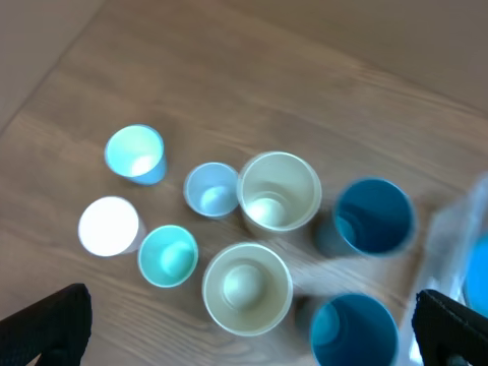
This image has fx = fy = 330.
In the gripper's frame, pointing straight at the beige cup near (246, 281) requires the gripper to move down.
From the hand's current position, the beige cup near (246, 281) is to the left.
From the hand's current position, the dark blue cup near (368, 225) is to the right.
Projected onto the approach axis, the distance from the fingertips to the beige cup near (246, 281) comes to 30.9 cm.
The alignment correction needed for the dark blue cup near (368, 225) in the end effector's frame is 15.9 cm right and 18.5 cm down.
